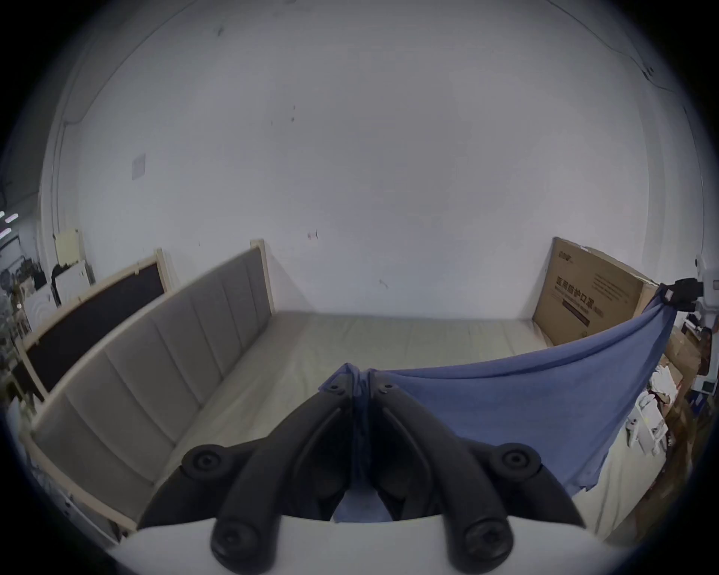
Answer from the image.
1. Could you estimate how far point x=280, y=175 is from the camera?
about 82.8 cm
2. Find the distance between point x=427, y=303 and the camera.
about 101.3 cm
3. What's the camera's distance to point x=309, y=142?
about 75.9 cm
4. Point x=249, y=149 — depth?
about 77.6 cm
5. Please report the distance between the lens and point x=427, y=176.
about 78.1 cm
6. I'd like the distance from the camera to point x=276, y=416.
about 52.2 cm
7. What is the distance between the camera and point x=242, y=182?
about 84.7 cm
